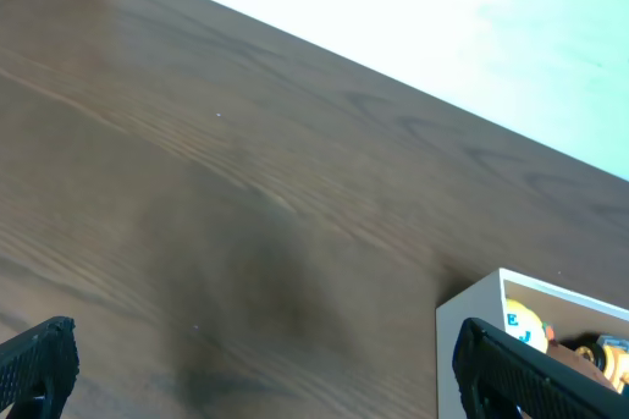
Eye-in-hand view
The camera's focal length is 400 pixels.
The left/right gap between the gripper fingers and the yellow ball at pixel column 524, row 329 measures 0.220 meters to the right.
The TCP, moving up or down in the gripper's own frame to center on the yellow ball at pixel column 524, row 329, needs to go 0.169 meters down.
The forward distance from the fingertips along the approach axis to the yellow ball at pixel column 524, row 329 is 0.177 meters.
